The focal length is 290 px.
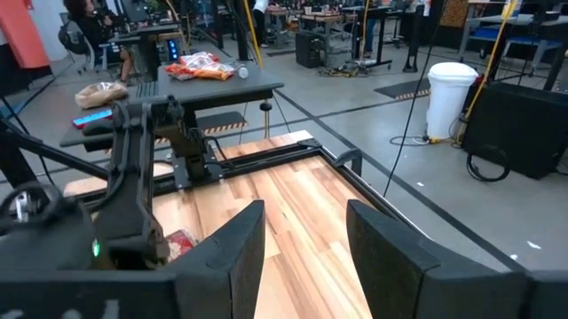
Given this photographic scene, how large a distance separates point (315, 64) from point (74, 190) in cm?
478.3

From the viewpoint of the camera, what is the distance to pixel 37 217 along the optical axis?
0.227 m

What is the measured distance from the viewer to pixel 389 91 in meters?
3.832

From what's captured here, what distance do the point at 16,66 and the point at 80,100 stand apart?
512.3 centimetres

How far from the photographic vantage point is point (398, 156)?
7.399 feet

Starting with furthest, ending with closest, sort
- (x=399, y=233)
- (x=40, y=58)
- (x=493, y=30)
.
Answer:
(x=40, y=58)
(x=493, y=30)
(x=399, y=233)

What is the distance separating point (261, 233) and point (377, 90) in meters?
4.135

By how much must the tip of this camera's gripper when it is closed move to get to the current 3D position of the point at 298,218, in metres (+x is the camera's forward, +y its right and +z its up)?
(0.547, 0.025, -0.113)

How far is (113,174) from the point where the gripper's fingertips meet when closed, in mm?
327

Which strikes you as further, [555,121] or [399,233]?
[555,121]

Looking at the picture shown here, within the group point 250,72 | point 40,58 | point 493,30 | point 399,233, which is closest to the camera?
point 399,233

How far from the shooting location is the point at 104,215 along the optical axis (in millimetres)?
317

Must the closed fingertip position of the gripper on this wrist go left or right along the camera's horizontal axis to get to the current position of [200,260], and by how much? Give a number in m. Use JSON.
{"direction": "left", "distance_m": 0.028}

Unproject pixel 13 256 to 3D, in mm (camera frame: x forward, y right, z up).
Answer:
(199, -188, -67)

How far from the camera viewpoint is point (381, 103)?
350.1cm

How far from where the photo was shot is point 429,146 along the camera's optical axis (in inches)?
99.78

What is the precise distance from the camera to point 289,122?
3123 mm

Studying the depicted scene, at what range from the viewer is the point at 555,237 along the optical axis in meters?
1.581

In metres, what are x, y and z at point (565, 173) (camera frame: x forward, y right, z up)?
(2.085, 2.075, -0.088)

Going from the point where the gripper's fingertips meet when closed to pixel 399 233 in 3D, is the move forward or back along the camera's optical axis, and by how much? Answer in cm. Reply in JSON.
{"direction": "back", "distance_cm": 3.4}

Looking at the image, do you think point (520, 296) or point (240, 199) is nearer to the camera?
point (520, 296)

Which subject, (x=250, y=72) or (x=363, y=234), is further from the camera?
(x=250, y=72)

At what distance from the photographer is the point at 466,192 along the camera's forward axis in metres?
1.958

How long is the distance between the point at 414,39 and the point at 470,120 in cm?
319.4

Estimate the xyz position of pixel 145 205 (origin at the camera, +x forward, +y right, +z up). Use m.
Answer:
(0.330, -0.160, -0.051)

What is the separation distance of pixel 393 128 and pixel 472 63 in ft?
9.309

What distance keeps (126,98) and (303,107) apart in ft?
7.988
